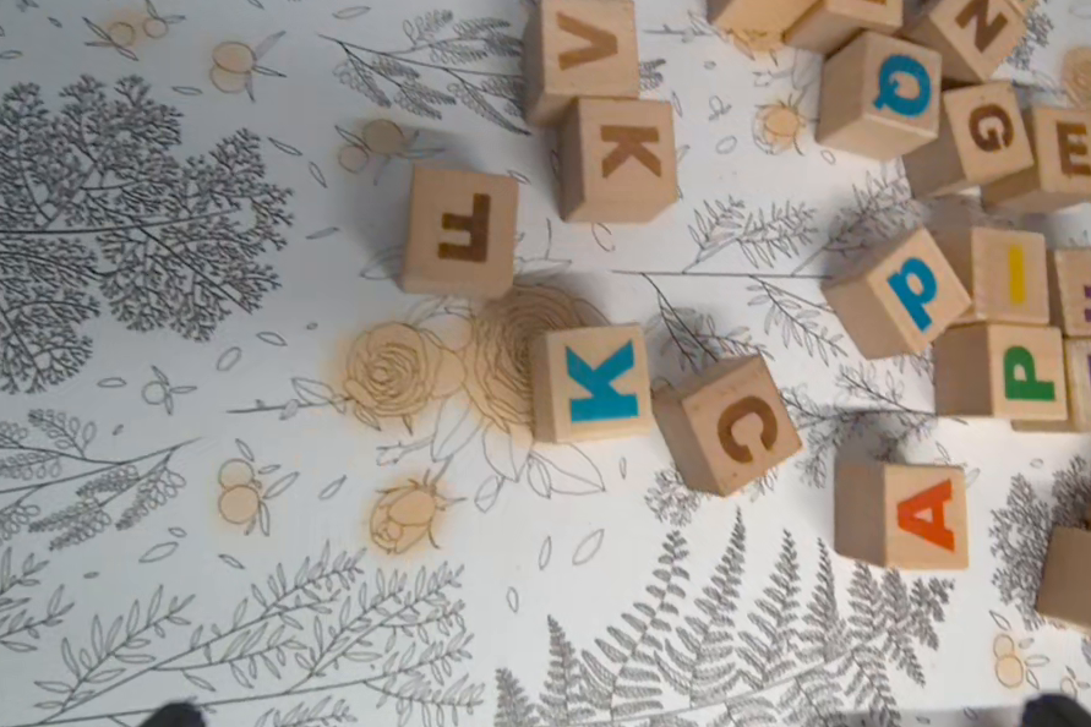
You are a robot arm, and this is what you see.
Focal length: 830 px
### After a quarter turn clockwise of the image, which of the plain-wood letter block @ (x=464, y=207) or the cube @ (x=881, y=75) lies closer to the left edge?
the plain-wood letter block

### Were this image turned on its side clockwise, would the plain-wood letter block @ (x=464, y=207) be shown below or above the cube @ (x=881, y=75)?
above

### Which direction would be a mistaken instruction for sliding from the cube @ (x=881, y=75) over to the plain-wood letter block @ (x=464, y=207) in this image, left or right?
right

